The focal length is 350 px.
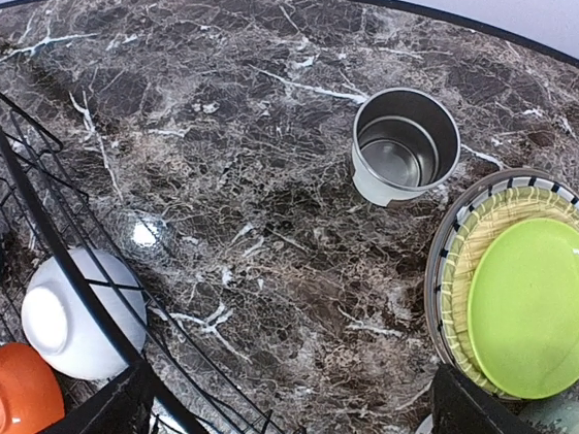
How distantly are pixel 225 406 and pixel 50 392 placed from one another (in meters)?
0.173

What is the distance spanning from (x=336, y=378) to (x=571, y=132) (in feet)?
1.185

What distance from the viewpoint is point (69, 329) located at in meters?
0.213

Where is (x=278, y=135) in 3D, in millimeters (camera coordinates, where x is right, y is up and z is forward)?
(-11, 76, 322)

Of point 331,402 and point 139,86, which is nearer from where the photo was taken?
point 331,402

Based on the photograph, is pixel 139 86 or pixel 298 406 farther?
pixel 139 86

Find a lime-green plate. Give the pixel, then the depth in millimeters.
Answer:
(537, 305), 238 millimeters

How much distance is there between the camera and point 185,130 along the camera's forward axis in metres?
0.331

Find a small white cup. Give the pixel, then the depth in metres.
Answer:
(405, 147), 0.306 metres

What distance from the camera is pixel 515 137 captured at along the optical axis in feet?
1.003

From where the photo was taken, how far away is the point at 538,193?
0.828 feet

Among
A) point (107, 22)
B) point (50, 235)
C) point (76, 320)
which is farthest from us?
point (107, 22)

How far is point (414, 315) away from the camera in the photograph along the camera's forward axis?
11.18 inches

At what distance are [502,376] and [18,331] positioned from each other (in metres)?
0.480

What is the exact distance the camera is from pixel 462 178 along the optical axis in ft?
0.993

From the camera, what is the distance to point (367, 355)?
28.1 centimetres

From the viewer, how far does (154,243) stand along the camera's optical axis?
1.024 ft

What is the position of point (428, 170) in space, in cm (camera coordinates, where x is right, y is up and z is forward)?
(11.7, 3.9, 28.0)

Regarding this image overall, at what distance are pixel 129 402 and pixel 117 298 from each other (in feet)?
0.616
